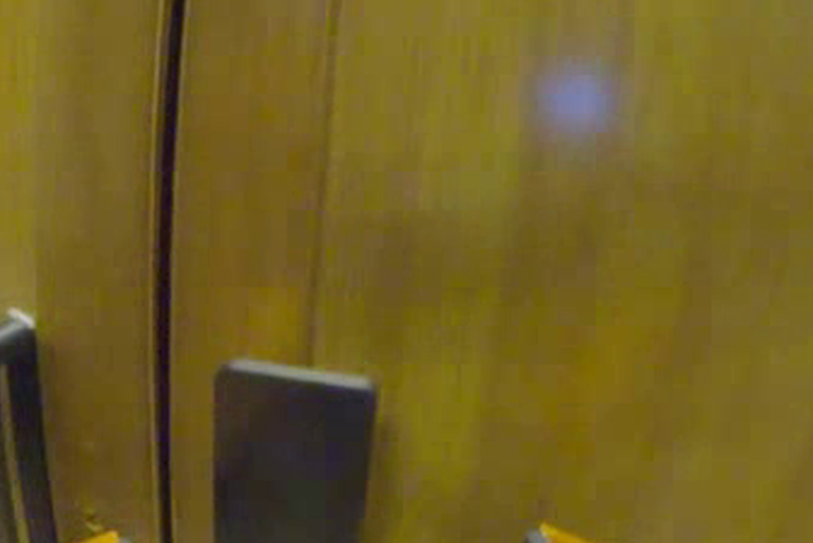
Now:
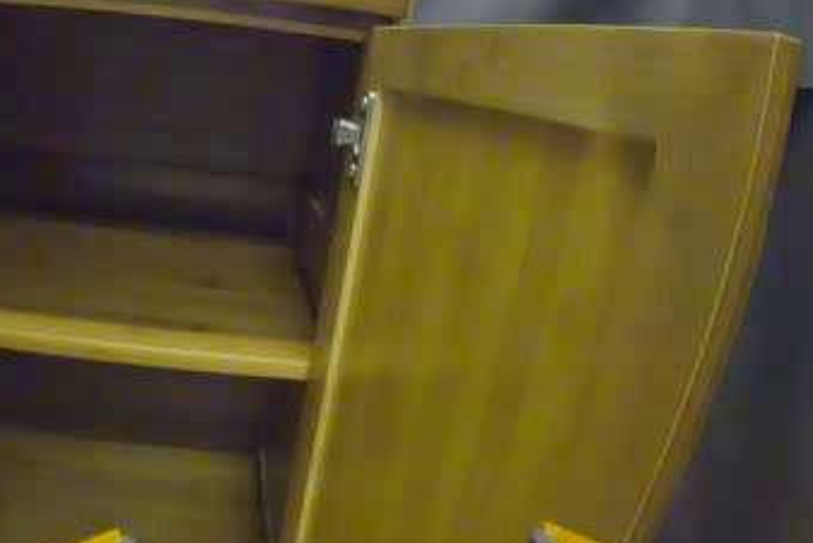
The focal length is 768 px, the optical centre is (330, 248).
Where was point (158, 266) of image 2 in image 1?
hidden
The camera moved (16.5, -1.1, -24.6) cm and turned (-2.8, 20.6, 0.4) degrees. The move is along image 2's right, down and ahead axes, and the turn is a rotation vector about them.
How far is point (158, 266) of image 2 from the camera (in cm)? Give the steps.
Same point in image 1: hidden, so can't triangulate
Depth: about 63.5 cm
